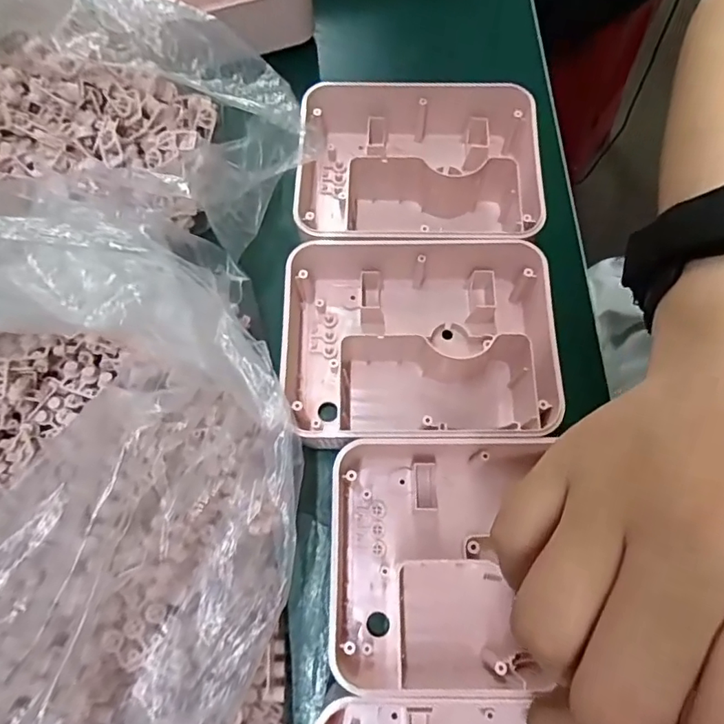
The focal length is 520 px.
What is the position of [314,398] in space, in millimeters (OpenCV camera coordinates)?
(-24, 19, 267)

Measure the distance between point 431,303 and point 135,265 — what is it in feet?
0.498

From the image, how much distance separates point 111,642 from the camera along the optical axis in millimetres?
197

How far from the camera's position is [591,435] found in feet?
0.461

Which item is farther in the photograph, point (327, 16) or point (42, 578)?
point (327, 16)

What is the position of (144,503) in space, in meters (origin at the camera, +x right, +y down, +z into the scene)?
(-0.092, 0.060, 0.219)

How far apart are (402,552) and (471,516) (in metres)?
0.037

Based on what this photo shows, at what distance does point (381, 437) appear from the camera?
22.8 centimetres

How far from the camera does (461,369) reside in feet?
0.894

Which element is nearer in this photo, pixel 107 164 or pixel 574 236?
pixel 107 164

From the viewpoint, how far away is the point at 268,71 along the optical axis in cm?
28.9

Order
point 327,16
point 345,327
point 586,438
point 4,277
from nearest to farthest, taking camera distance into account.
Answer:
1. point 586,438
2. point 4,277
3. point 345,327
4. point 327,16

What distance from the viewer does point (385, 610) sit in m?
0.238

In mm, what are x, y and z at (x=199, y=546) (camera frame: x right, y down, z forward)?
(-70, 79, 222)

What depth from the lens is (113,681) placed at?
193 millimetres

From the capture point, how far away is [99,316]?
7.54 inches

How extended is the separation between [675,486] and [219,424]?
0.187 m

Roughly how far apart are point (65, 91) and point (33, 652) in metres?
0.284

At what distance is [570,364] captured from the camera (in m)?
0.287

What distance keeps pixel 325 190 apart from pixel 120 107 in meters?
0.122

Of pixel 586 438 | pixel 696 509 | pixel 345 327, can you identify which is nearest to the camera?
pixel 696 509

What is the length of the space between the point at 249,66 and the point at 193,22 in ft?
0.114

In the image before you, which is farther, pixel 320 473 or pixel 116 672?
pixel 320 473
